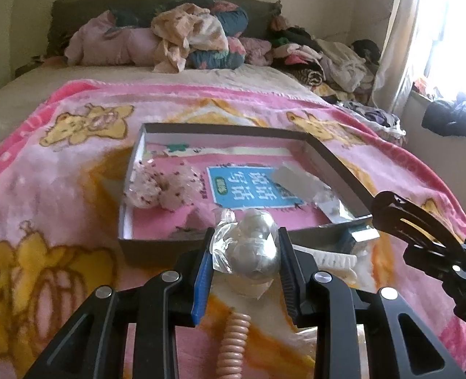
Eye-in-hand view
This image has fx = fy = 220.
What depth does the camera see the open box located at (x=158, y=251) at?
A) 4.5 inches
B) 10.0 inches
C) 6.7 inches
C
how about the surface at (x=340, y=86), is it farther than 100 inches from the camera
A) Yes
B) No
B
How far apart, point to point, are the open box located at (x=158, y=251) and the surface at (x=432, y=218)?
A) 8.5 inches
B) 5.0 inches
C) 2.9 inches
A
